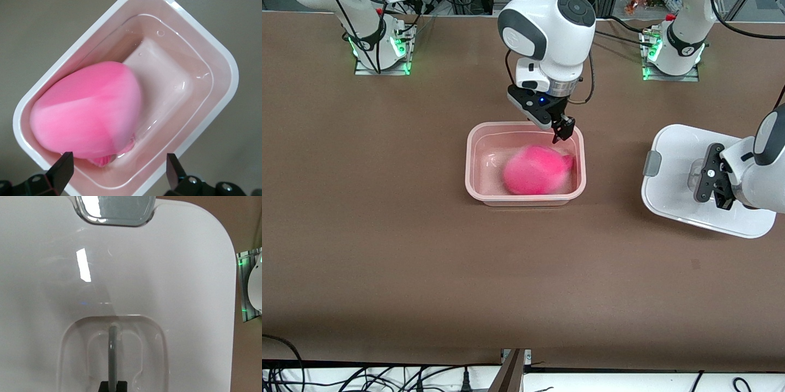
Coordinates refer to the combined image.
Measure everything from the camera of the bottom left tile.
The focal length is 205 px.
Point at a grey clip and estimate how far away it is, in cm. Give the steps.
Pixel: (114, 205)
Edge pixels: (76, 204), (153, 208)
Span in pixels = sqrt((153 - 76)^2 + (208 - 204)^2) = 77 px
Physical span: about 6.6 cm
Depth = focal length * physical span / span in pixels = 205 * 6.6 / 77 = 17.6 cm
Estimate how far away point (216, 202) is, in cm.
48.2
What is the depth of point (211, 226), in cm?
18.7
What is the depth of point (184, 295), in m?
0.20
